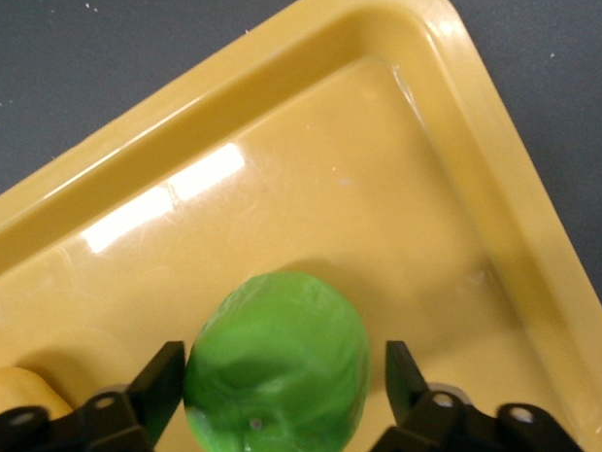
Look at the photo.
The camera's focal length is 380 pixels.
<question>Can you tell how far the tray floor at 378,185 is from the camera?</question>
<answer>0.178 m</answer>
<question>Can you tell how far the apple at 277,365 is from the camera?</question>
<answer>0.123 m</answer>
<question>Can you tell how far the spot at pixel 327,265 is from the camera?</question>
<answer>0.186 m</answer>
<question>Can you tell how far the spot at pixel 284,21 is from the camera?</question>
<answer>0.152 m</answer>
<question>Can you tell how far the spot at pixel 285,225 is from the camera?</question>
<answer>0.186 m</answer>
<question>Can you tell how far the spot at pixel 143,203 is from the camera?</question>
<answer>0.194 m</answer>
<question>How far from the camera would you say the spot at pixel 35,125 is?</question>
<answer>0.198 m</answer>
